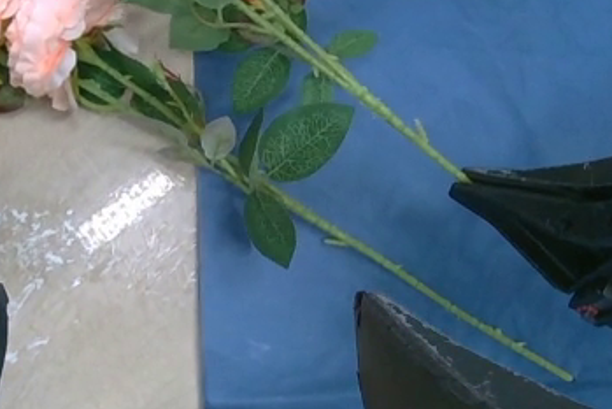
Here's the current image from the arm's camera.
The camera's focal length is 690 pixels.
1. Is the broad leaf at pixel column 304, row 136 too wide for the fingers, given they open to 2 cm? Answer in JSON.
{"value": true}
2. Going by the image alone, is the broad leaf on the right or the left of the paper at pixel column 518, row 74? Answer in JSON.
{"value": "left"}
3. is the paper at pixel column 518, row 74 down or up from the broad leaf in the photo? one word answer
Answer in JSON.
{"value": "up"}
